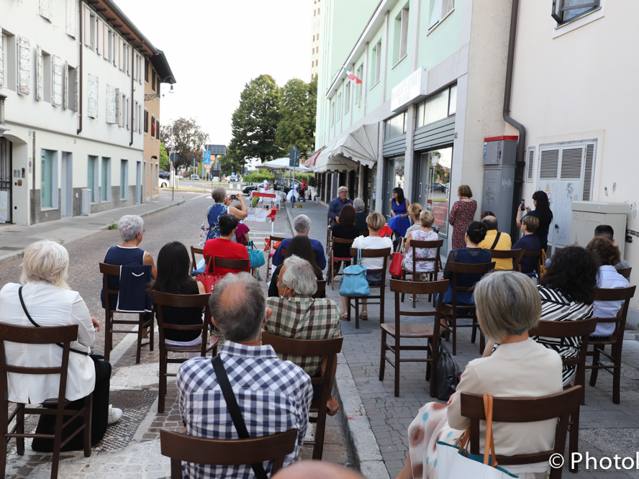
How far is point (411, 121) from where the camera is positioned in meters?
15.3

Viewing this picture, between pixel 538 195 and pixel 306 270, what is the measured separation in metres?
6.00

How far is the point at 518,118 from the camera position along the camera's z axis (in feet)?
33.5

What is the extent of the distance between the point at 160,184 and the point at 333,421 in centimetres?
6099

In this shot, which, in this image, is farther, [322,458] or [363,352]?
[363,352]

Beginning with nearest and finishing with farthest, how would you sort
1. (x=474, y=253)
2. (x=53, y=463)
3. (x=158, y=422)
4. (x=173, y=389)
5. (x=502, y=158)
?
(x=53, y=463)
(x=158, y=422)
(x=173, y=389)
(x=474, y=253)
(x=502, y=158)

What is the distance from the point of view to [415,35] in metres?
14.6

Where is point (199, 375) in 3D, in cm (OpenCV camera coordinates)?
(-49, 55, 226)

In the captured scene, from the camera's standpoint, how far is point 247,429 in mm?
2190

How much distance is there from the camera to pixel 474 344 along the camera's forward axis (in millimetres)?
6174

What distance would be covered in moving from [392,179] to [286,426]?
1696 cm

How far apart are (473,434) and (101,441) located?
2.75m

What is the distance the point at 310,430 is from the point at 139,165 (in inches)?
1273

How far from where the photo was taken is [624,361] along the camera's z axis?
559cm

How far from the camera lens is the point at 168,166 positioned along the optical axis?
7262 centimetres

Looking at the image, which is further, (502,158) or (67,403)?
(502,158)

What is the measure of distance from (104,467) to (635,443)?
3.47 m

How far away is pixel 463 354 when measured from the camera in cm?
574

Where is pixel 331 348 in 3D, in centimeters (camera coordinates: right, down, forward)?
(7, 64, 324)

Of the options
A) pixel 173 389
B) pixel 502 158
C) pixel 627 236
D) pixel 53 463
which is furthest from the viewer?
pixel 502 158

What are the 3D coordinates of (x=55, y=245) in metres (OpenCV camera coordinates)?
(-1.68, 0.04, 3.56)

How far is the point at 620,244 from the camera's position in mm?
7135
